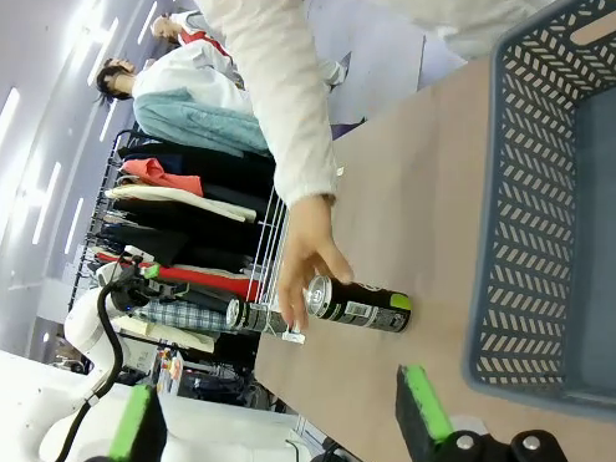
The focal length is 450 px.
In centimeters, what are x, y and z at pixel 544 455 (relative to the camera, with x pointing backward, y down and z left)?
(-9.2, 5.5, -5.9)

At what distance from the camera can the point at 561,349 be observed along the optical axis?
38.1cm

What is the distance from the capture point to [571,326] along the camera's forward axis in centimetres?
37.8

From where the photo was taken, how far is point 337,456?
775 mm

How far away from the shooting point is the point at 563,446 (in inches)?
14.57

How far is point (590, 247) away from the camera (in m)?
0.376

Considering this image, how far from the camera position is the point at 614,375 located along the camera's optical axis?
1.030ft

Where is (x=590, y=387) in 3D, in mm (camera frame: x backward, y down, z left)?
(-340, 140, -258)

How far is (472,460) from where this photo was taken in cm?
9.6

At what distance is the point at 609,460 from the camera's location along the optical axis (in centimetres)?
30.7

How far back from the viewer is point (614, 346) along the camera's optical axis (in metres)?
0.322

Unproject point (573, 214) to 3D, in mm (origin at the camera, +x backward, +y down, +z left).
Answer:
(-407, -17, -269)
